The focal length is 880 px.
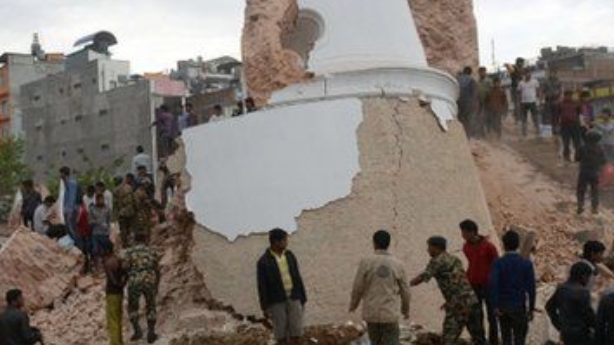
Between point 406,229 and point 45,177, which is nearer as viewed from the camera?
point 406,229

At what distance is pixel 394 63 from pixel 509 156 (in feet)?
18.6

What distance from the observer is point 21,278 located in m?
13.9

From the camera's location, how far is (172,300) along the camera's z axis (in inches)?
469

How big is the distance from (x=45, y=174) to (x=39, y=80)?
227 inches

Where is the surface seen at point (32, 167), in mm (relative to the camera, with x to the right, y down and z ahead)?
(-16531, -302, 51996)

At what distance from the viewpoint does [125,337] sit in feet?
35.6

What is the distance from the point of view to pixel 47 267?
1417 cm

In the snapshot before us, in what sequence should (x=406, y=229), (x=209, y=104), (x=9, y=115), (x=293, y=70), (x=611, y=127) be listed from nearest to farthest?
(x=406, y=229), (x=293, y=70), (x=611, y=127), (x=209, y=104), (x=9, y=115)

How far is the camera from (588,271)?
7.71 meters

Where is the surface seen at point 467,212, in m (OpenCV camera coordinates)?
(1.94, 0.48, 10.86)

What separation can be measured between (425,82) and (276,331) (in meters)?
4.30

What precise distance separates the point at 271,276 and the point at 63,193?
8.44 m

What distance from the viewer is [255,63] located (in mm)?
12562

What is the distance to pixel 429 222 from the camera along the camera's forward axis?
34.0ft

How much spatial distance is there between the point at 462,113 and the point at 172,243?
18.8ft

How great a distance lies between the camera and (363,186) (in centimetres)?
1011

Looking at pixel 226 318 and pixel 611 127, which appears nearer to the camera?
pixel 226 318

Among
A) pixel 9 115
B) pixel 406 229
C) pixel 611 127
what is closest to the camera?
pixel 406 229

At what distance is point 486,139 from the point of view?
17155mm

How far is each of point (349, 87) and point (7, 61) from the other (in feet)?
156

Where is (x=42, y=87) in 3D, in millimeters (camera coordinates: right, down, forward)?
(-15609, -5009, 50907)

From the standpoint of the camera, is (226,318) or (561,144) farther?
(561,144)
